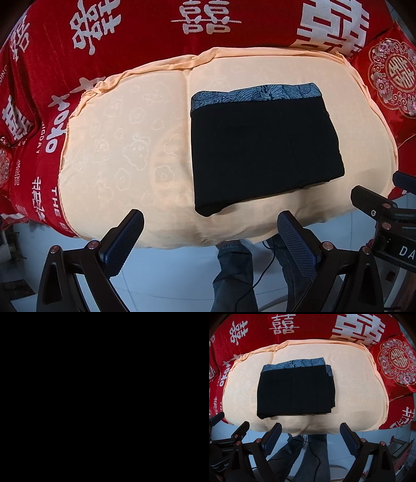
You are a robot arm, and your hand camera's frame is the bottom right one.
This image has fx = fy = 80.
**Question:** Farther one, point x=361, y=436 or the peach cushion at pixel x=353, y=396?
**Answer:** Point x=361, y=436.

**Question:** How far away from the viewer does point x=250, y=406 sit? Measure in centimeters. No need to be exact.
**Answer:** 33 cm.

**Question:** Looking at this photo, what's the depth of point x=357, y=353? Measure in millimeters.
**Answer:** 355 mm.

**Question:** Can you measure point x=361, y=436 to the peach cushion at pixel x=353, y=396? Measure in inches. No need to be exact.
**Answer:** 31 in.

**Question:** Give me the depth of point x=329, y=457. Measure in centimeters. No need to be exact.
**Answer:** 77 cm.

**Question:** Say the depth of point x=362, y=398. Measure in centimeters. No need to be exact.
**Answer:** 31 cm.

